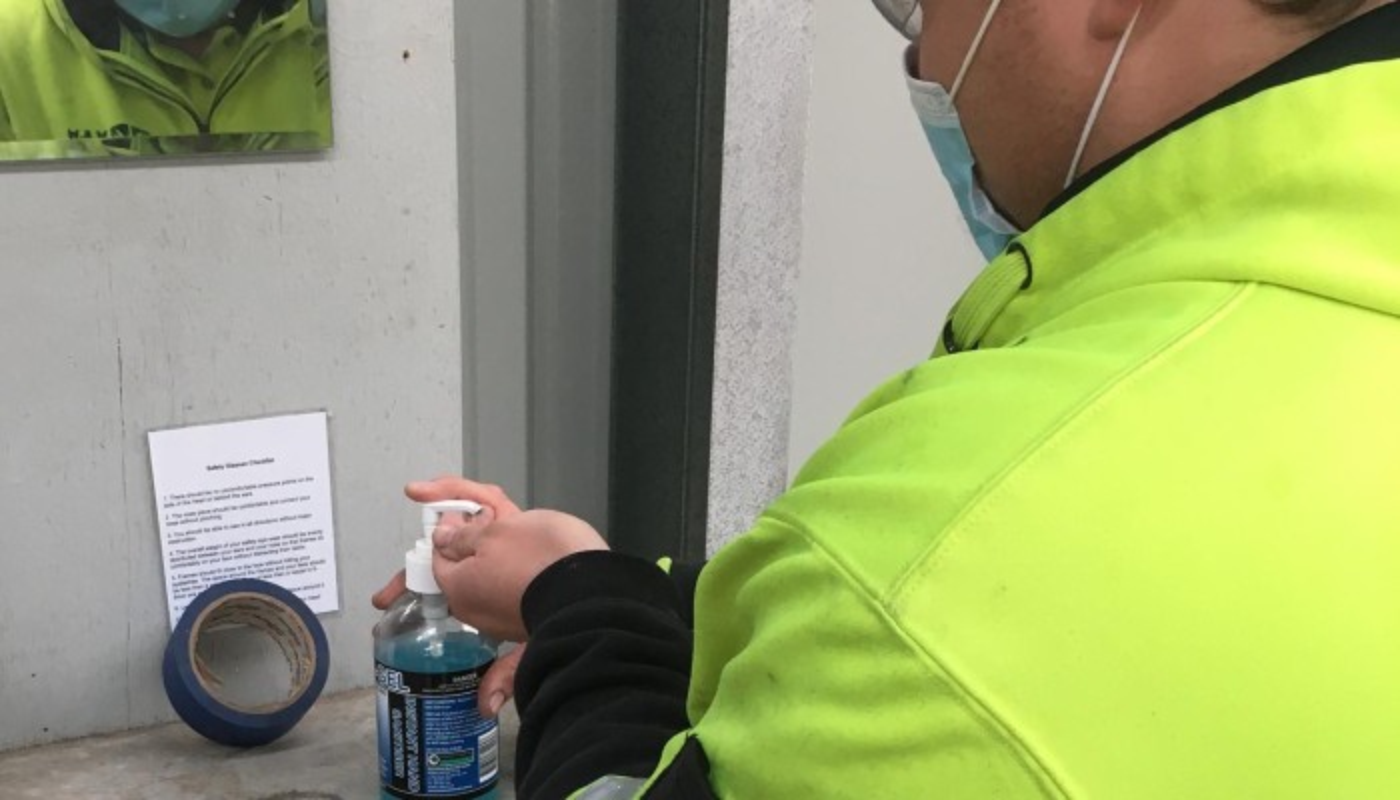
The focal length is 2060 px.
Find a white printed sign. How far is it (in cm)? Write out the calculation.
Position in the image: (247, 509)
Opposite edges: (151, 453), (335, 559)
Size in the image = sqrt((335 - 151)^2 + (559 - 453)^2) = 212 px
Actual size: about 14.5 cm
Distance = focal length * actual size / size in the image = 2060 * 14.5 / 212 = 140.9 cm
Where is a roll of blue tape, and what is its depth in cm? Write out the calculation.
Position in the image: (207, 685)
Opposite edges: (197, 731), (293, 595)
Size in the image = sqrt((293 - 197)^2 + (731 - 595)^2) = 166 px
Actual size: about 11.2 cm
Distance = focal length * actual size / size in the image = 2060 * 11.2 / 166 = 139.0 cm
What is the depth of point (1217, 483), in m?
0.805
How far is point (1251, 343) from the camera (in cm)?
81.7
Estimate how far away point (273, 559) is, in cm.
142.6
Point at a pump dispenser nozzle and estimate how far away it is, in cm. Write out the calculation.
Position in the image: (425, 545)
Opposite edges: (411, 591), (453, 501)
Size in the image = sqrt((453 - 411)^2 + (591 - 501)^2) = 99 px
Actual size: about 6.3 cm
Distance = focal length * actual size / size in the image = 2060 * 6.3 / 99 = 131.1 cm
